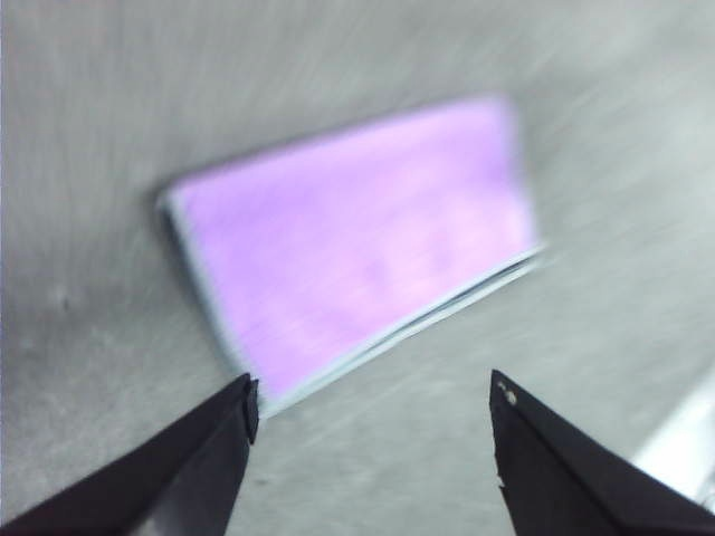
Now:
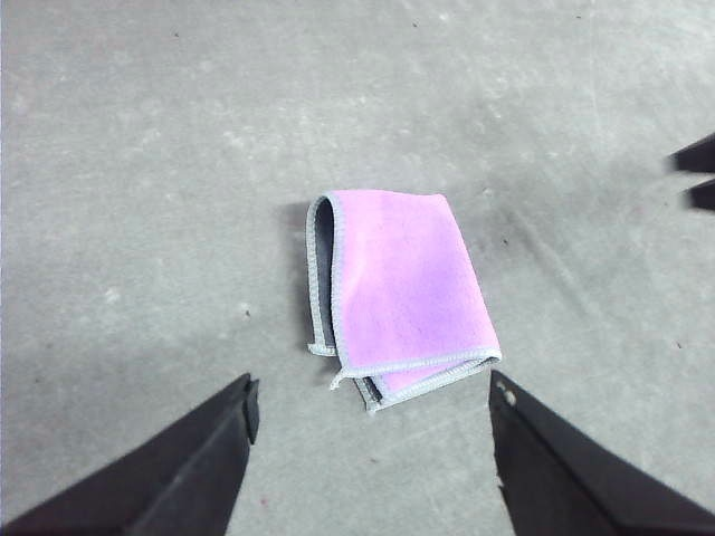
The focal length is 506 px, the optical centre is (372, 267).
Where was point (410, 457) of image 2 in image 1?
[309, 467]
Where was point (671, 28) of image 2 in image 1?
out of view
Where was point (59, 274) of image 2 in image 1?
out of view
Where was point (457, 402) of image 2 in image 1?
[365, 389]
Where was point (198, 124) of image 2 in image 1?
out of view
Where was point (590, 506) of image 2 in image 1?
on the gripper
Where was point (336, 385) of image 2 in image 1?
hidden
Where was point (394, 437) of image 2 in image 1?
[290, 446]
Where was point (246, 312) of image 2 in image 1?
[63, 303]
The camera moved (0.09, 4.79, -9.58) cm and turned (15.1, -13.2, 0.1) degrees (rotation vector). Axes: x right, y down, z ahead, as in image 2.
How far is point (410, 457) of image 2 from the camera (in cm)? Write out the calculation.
In image 1: (309, 467)
Lens distortion: small
Without the rotation = (309, 467) rotated by (-15.1, 13.2, -0.1) degrees = (427, 643)
Shift in y = 643 - 457 = 186 px
Pixels from centre = 643 - 267 = 376 px
Depth = (focal length · move down - pixels from centre · move ahead) / shift = (506 · 4.79 - 376 · (-9.58)) / 186 = (2423.74 - (-3602.08)) / 186 = 6025.82 / 186 = 32.4 cm
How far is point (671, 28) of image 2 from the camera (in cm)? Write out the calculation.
In image 1: out of view, so can't triangulate
Depth ≈ 66.5 cm
